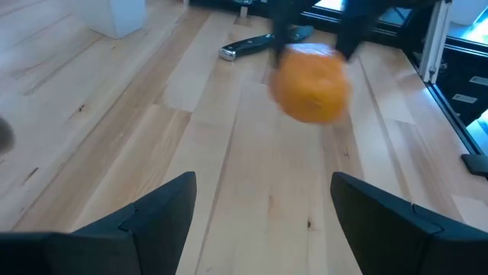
how much left or right till im lined up with the knife at <249, 46>
I need it in meters. Leave out the unit. Count left as positive.
+0.005
Going 0.13 meters along the direction the fingers point: short of the knife at <249, 46> still? (yes/no)
yes
how about the knife at <249, 46>, up or down from the tool axis in the gripper cam?
up
